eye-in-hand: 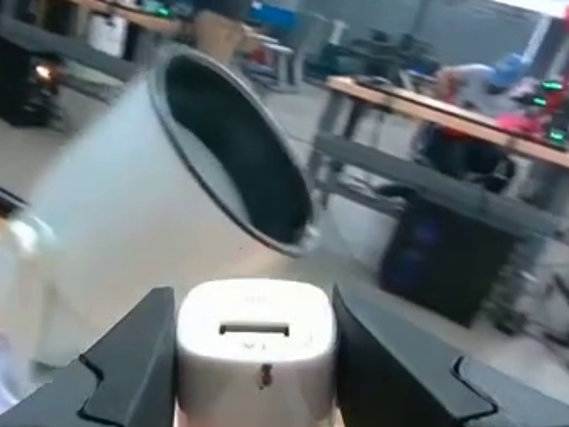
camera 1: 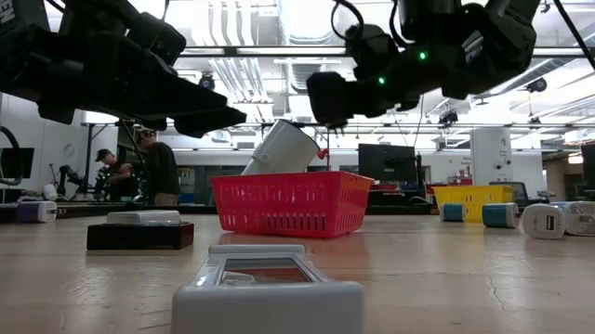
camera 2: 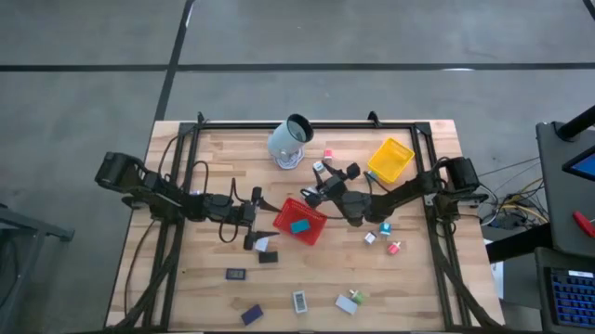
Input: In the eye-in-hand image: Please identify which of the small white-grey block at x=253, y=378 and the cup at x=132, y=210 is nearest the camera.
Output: small white-grey block
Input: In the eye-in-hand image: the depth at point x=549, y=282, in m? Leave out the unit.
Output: 3.14
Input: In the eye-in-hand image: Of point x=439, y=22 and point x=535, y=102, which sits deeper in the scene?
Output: point x=439, y=22
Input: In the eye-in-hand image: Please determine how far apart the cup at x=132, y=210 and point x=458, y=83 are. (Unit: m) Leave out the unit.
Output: 3.24
